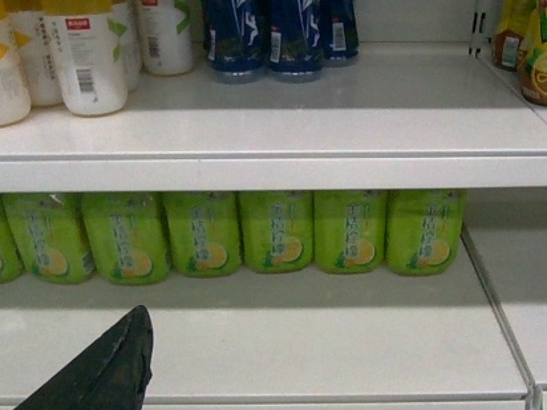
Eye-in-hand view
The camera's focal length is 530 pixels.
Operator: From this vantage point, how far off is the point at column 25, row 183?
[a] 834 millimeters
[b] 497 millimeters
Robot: b
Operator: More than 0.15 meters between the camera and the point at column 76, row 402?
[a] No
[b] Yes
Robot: a
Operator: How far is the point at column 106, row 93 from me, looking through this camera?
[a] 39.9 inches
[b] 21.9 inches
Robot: b
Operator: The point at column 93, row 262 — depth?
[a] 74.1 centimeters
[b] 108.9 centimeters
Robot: a
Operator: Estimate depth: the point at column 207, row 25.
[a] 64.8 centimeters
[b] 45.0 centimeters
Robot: a
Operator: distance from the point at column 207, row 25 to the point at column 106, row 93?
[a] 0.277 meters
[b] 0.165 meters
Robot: b
